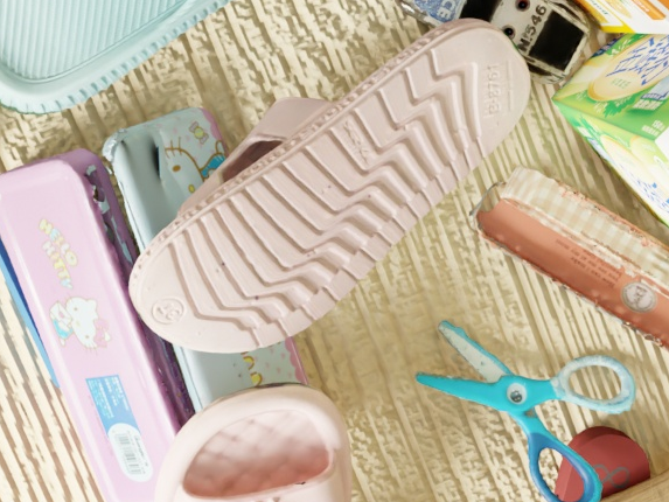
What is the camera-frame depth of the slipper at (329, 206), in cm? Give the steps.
Edges: (165, 340), (486, 22)
True size parallel to the image plane: about 24.1 cm
Apparent size = sqrt((486 - 165)^2 + (340 - 22)^2) = 452 px
Focal length: about 1070 px
Depth = focal length * true size / apparent size = 1070 * 24.1 / 452 = 57.1 cm
